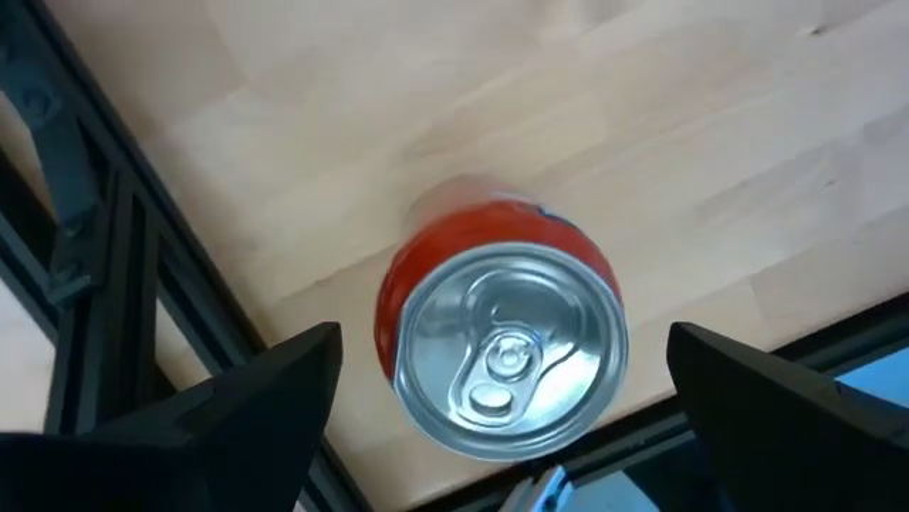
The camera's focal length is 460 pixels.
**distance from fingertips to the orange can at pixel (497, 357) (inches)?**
It measures 0.2 inches.

